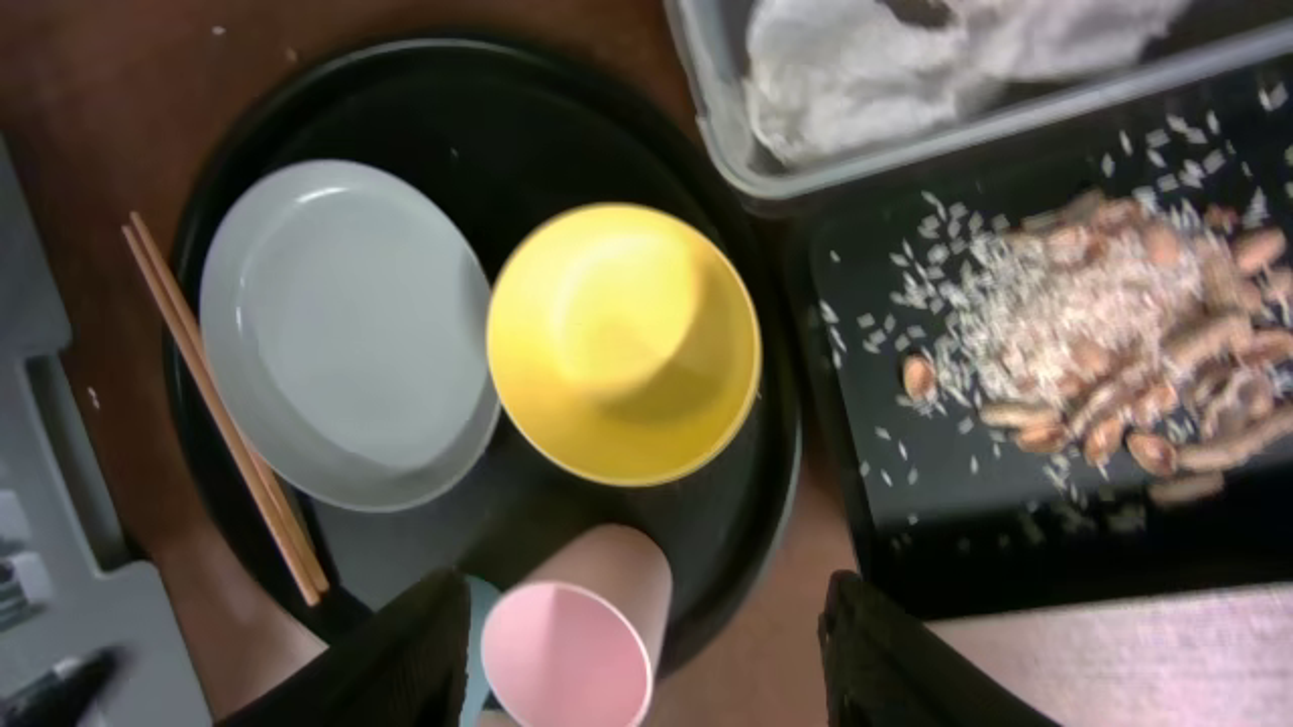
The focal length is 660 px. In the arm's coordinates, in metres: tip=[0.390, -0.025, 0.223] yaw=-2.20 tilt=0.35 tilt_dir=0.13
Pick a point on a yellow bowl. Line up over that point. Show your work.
Yellow bowl: pixel (627, 350)
Going straight down, the gripper lands at: (753, 366)
Offset right in the image: about -0.064 m
Offset up in the image: about -0.001 m
Image right, in the arm's axes = (cos(yaw), sin(yaw)) = (cos(-2.20), sin(-2.20)) = (-0.589, -0.808)
Image up, in the arm's axes = (-sin(yaw), cos(yaw)) = (0.808, -0.589)
Move = offset right * image right + offset up * image up = -0.064 * (-0.589, -0.808) + (-0.001) * (0.808, -0.589) = (0.037, 0.052) m
Goal = tip + move = (0.390, -0.025) + (0.037, 0.052) = (0.427, 0.027) m
Distance to move = sqrt(0.037^2 + 0.052^2) = 0.064 m
Lined up to begin with (within 0.02 m)? 0.064 >= 0.02, so no
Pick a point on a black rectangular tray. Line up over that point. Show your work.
Black rectangular tray: pixel (976, 542)
Going straight down, the gripper lands at: (753, 366)
Offset right in the image: about 0.103 m
Offset up in the image: about -0.084 m
Image right, in the arm's axes = (cos(yaw), sin(yaw)) = (cos(-2.20), sin(-2.20)) = (-0.589, -0.808)
Image up, in the arm's axes = (-sin(yaw), cos(yaw)) = (0.808, -0.589)
Move = offset right * image right + offset up * image up = 0.103 * (-0.589, -0.808) + (-0.084) * (0.808, -0.589) = (-0.129, -0.034) m
Goal = tip + move = (0.390, -0.025) + (-0.129, -0.034) = (0.261, -0.059) m
Distance to move = sqrt((-0.129)^2 + (-0.034)^2) = 0.133 m
Lined up to begin with (within 0.02 m)? 0.133 >= 0.02, so no
